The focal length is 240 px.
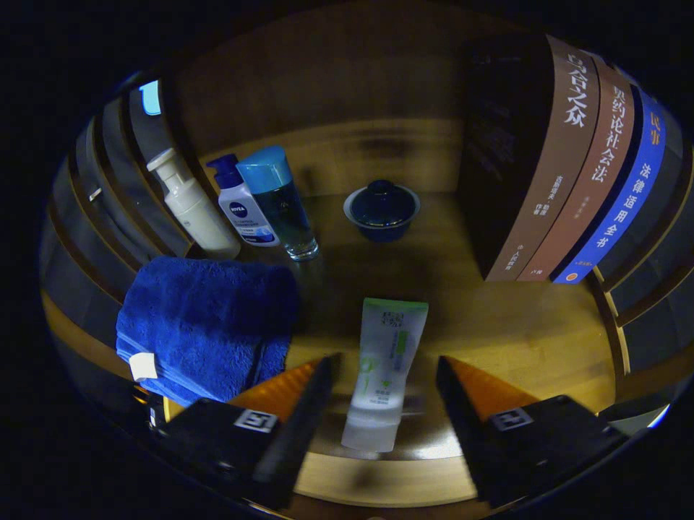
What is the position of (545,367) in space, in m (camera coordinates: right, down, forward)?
(0.164, 0.106, 0.127)

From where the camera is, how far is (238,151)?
27.2cm

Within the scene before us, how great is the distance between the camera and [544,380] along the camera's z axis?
11.9 cm

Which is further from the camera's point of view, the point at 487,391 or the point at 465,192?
the point at 465,192

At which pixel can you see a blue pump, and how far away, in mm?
(243, 205), 225 mm

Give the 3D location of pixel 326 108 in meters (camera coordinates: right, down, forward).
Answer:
(-0.032, -0.196, 0.215)

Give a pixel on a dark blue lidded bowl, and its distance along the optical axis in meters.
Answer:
[382, 209], 0.214 meters

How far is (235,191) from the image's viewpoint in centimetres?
21.2

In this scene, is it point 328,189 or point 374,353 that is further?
point 328,189

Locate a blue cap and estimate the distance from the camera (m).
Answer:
(267,170), 0.161 m

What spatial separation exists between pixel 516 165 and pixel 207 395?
0.277m

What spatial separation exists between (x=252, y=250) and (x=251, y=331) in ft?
0.544

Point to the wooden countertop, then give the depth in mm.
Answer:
[531, 339], 149 mm

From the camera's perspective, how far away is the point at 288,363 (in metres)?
0.186

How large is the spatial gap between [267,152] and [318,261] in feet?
0.467

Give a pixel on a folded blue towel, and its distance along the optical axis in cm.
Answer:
(207, 325), 15.3 cm

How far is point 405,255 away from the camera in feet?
0.789

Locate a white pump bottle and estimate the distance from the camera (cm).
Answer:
(192, 205), 21.0 cm

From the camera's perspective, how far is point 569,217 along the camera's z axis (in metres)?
0.110

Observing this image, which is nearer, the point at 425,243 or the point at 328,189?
the point at 425,243

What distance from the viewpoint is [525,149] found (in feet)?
0.325

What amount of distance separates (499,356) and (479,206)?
0.166 m

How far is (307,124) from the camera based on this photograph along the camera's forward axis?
0.774ft
